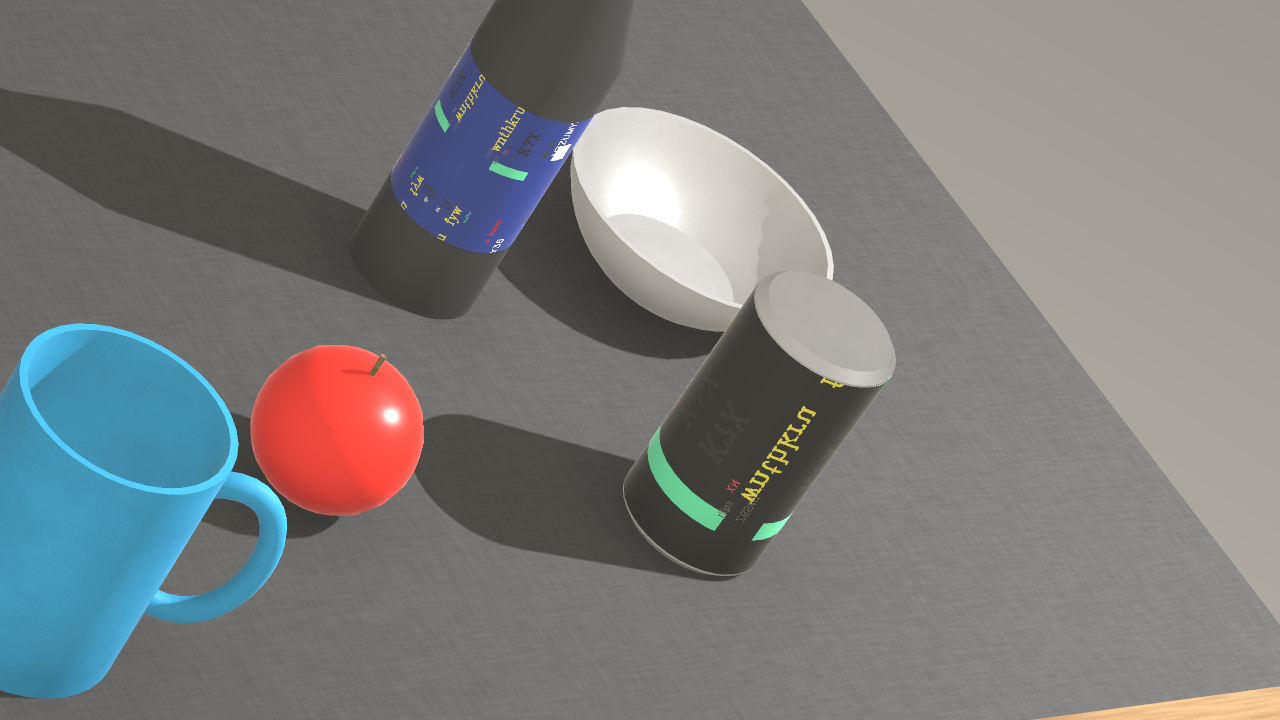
Length of the straight line joining the can at (758, 423) and the mug at (102, 523)? A rough figure will do.
approximately 0.3 metres
Length of the straight line joining the surface at (47, 290) and the surface at (864, 50)? A rough figure will do.
approximately 2.4 metres
Length of the straight line joining the surface at (517, 181) and the surface at (715, 171)? A rough figure will do.
approximately 0.2 metres
